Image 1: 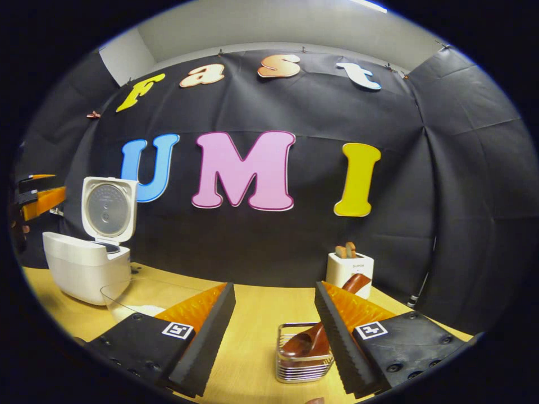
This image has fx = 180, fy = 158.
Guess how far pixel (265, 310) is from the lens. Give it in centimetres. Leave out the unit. 42.2
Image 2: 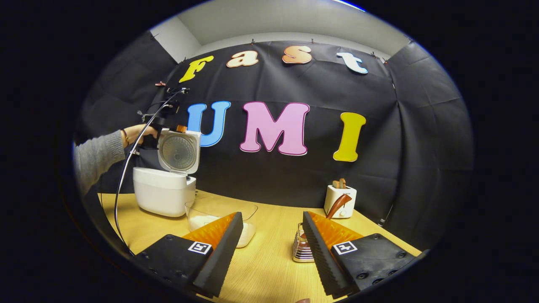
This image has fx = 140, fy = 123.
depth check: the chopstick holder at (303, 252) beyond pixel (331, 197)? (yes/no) no
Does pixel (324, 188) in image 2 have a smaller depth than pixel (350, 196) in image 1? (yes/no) no
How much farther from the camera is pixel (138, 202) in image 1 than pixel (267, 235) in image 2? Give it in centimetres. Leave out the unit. 20.5
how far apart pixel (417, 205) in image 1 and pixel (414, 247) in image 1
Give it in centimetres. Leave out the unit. 19.1
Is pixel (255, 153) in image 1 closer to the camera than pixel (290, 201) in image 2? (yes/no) yes
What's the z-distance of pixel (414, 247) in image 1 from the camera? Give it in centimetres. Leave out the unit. 53.1
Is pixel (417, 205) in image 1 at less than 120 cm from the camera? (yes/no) yes
